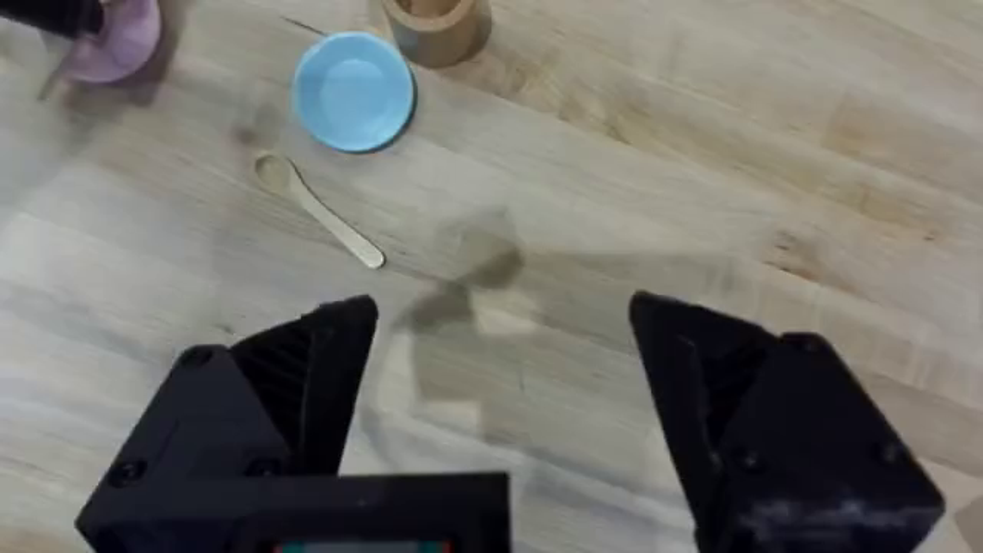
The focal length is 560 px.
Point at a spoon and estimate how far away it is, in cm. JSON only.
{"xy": [274, 168], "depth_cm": 38.2}
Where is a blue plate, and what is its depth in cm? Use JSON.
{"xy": [354, 77], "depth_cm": 38.1}
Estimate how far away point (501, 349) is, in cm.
38.7
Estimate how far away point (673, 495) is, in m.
0.391
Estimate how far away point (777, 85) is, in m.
0.396
